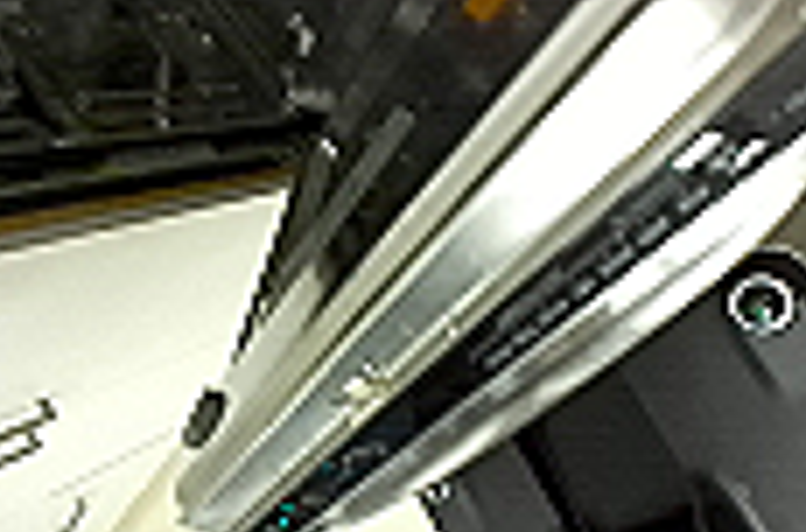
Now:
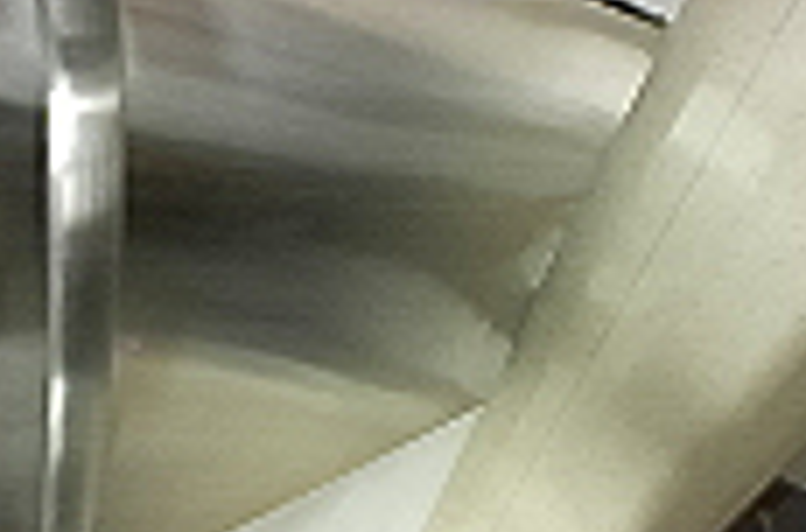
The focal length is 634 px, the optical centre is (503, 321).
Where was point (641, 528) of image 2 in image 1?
hidden
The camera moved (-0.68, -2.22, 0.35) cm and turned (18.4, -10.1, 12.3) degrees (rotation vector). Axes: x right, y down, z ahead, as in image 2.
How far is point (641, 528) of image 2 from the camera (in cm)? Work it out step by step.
Same point in image 1: hidden, so can't triangulate
Depth ≈ 106.2 cm
